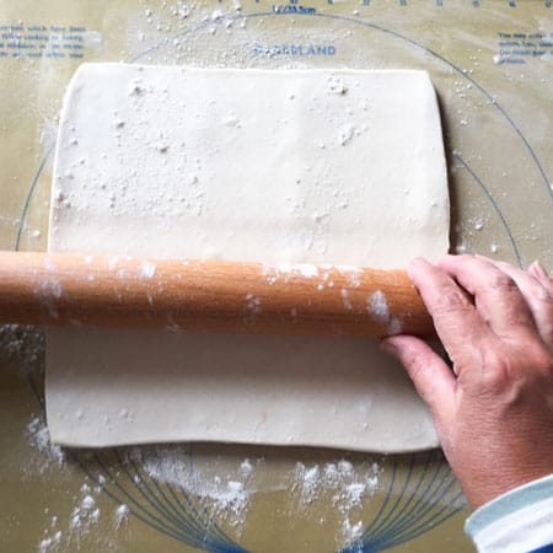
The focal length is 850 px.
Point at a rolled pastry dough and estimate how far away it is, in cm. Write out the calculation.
Location: (245, 211)
Endpoints: (171, 440), (307, 71)
Apparent size = √((307 − 171)² + (440 − 71)²) = 393 px
Real size ≈ 24.0 cm
Distance = focal length × real size ÷ apparent size = 850 × 24.0 ÷ 393 = 51.9 cm
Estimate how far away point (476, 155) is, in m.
0.561
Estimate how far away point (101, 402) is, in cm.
50.6
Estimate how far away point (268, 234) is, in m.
0.519
